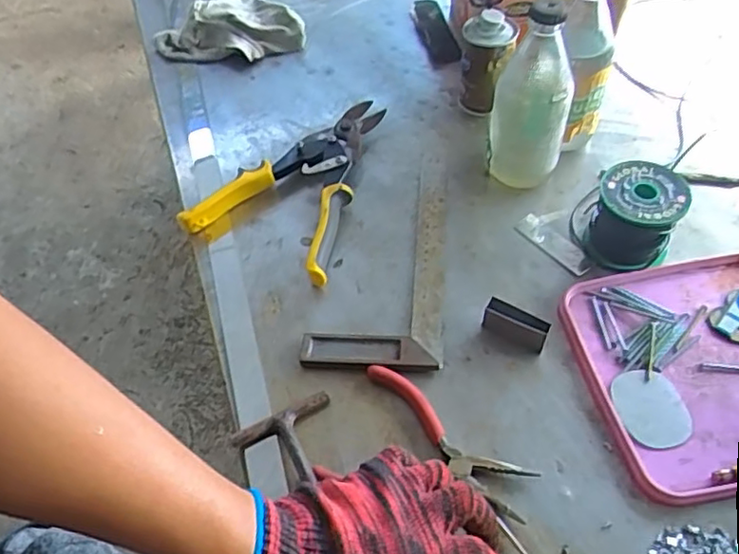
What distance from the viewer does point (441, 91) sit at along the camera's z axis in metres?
0.72

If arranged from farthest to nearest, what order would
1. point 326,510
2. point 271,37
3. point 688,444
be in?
point 271,37
point 688,444
point 326,510

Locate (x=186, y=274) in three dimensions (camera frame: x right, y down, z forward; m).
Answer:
(-0.446, -0.006, 1.543)

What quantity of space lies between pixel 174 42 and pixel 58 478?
0.62 meters

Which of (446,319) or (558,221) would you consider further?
(558,221)

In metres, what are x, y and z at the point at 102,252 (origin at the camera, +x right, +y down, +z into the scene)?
(-0.677, -0.061, 1.601)

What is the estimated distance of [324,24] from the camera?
0.82 meters

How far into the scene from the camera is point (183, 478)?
0.34 m

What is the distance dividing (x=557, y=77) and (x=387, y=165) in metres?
0.19

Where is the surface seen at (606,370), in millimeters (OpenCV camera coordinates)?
(184, 73, 491)

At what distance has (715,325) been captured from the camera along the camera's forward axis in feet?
1.67

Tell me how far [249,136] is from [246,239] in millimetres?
150

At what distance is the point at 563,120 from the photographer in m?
0.56

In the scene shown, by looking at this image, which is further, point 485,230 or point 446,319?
point 485,230

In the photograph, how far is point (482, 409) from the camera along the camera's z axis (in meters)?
0.48

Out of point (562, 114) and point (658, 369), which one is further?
point (562, 114)

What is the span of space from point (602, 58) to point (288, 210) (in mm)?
326

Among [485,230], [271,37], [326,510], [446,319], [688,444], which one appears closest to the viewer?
[326,510]

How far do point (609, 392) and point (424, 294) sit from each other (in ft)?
0.55

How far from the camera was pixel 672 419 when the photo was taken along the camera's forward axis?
1.522 ft

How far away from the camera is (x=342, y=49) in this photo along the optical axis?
0.79 metres

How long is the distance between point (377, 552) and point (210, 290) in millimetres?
291

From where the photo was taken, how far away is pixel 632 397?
47.4 centimetres
